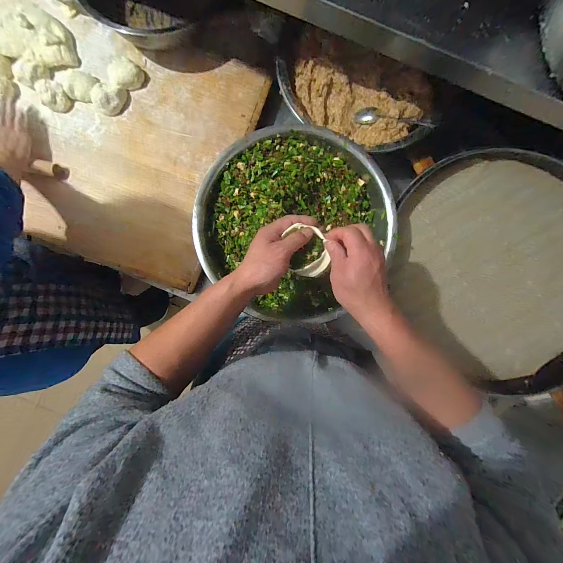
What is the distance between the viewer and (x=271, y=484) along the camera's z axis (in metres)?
0.201

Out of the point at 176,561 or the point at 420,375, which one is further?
the point at 420,375

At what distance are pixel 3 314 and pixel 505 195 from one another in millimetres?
1039

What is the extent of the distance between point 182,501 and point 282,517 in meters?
0.071

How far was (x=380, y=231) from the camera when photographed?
0.549 meters

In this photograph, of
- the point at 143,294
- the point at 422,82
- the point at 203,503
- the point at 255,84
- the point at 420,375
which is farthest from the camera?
the point at 143,294

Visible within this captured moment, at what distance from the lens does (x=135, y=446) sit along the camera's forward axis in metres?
0.213

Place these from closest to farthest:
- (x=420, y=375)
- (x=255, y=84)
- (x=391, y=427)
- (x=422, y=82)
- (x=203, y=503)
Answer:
(x=203, y=503)
(x=391, y=427)
(x=420, y=375)
(x=422, y=82)
(x=255, y=84)

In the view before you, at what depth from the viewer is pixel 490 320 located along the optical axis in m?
0.591

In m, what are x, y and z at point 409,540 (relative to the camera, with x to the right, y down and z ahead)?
(0.087, 0.178, 0.182)

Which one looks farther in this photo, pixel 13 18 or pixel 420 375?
pixel 13 18

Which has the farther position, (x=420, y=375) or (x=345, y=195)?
(x=345, y=195)

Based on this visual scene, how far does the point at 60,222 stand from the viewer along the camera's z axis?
0.614 m

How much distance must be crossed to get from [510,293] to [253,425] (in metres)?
0.649

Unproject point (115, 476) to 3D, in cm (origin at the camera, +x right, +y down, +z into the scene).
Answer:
(-11.9, 13.9, 19.0)

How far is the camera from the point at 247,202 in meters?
0.547

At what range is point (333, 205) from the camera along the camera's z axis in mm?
575

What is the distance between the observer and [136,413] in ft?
0.956

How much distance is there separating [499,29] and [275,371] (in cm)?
57.4

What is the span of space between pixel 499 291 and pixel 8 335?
1.003 m

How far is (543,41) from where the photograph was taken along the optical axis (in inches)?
14.20

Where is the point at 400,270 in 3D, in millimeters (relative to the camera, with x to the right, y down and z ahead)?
(267, -25, 595)

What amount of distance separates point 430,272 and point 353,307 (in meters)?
0.326
